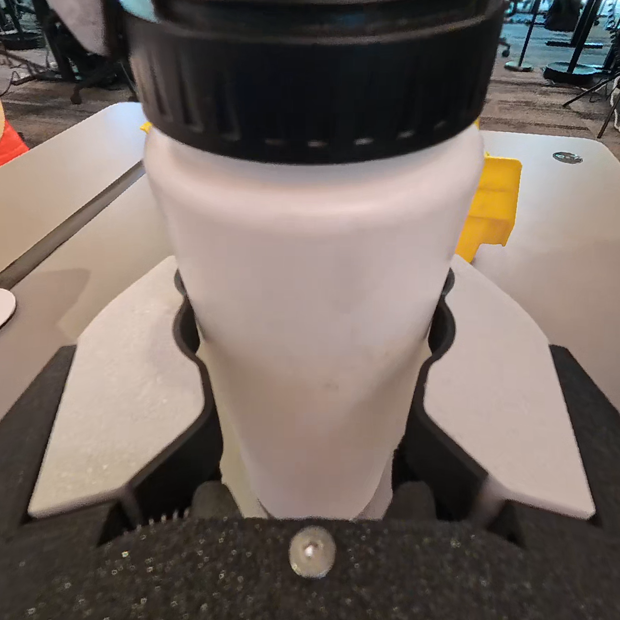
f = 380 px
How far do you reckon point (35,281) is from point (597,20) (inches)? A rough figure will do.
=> 223 inches
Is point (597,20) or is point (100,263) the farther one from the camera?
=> point (597,20)
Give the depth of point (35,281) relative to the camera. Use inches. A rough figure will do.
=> 13 inches
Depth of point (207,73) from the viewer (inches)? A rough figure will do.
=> 2 inches
